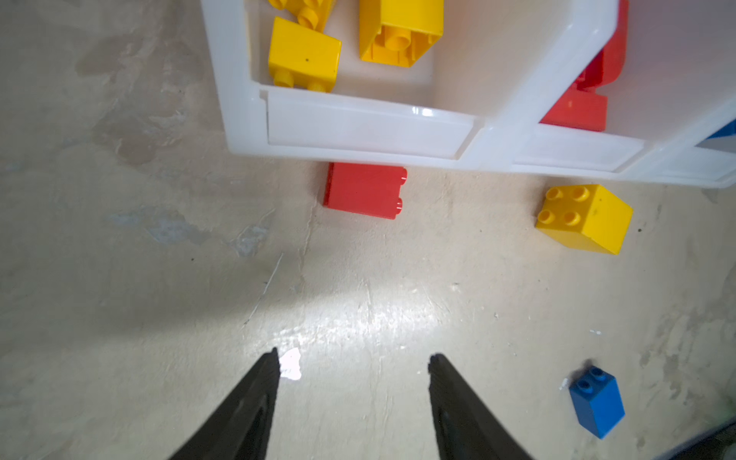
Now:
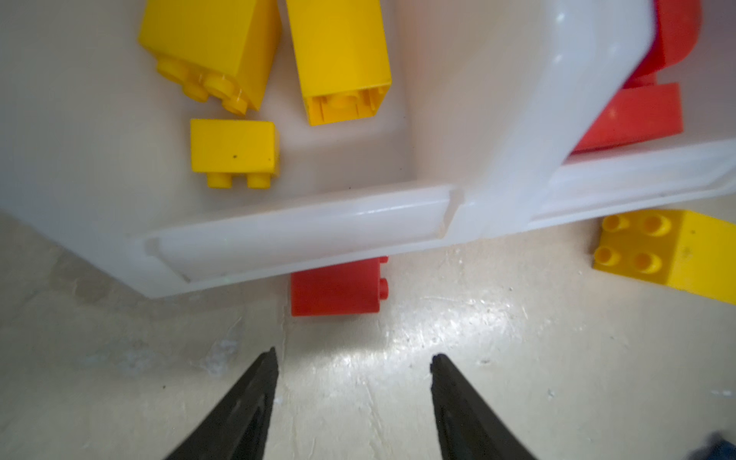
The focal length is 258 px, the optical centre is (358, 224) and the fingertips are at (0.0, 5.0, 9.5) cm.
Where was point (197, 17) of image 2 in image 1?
out of view
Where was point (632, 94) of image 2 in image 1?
[581, 95]
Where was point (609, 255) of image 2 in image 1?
[548, 215]
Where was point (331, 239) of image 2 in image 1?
[384, 135]
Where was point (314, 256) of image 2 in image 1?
[366, 149]
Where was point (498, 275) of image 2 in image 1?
[474, 218]
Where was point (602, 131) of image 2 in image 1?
[560, 114]
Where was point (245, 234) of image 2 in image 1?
[333, 109]
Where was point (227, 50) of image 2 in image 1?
out of view
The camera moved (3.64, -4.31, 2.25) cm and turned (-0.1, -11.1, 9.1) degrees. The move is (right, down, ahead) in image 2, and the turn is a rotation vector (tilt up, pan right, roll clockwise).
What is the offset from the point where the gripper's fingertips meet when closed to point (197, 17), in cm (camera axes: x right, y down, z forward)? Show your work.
Match in image 1: out of view, so can't triangulate
Depth ~ 8.2 cm
Right of the camera ~ -5.2 cm
Down from the camera ~ -6.2 cm
From the fingertips = (right, down, depth) - fingertips = (-5.2, -6.2, 8.2) - (0.0, 5.0, 9.5) = (-5.2, -11.2, -1.3) cm
If I closed now, would that point be between the fingertips? no
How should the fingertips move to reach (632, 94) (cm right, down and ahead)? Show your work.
Match in image 1: (581, 95)
Lens distortion: small
Corrected for the turn = (581, 95) rotated by (0.1, 11.1, -9.1) degrees = (656, 21)
Shift in y = 21 - 94 = -73 px
Pixels from centre = 21 - 224 = -203 px
Depth = (focal length * move down - pixels from centre * move ahead) / shift = (258 * (-4.31) - (-203) * 2.25) / (-73) = (-1111.98 - (-456.75)) / (-73) = -655.23 / (-73) = 9.0 cm
Right of the camera ~ 9.7 cm
Down from the camera ~ -4.2 cm
From the fingertips = (right, down, depth) - fingertips = (9.7, -4.2, 9.0) - (0.0, 5.0, 9.5) = (9.7, -9.2, -0.5) cm
If I closed now, would that point be between the fingertips? no
